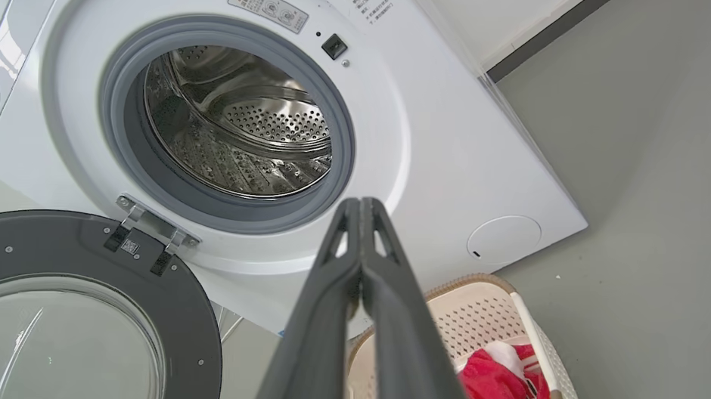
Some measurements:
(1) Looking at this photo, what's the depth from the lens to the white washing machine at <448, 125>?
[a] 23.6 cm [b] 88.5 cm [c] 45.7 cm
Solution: c
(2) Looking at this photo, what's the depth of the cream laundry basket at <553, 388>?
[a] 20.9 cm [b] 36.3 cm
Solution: b
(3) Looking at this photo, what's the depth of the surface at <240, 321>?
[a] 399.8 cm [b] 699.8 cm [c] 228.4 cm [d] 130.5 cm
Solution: d
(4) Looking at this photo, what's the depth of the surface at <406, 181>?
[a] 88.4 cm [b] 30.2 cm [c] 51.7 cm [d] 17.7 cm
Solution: c
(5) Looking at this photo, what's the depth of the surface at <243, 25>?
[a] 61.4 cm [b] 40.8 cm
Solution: b
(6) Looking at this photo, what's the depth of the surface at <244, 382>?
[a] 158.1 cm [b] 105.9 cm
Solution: b
